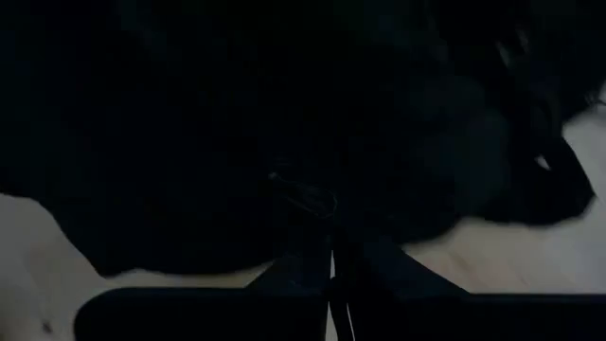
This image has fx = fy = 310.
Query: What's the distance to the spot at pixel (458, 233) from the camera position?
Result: 28.0cm
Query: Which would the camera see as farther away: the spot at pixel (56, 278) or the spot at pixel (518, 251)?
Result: the spot at pixel (518, 251)
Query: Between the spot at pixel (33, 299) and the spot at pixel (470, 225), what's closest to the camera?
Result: the spot at pixel (33, 299)
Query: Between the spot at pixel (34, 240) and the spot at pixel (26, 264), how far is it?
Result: 1.6cm
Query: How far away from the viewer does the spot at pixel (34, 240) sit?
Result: 20.9cm
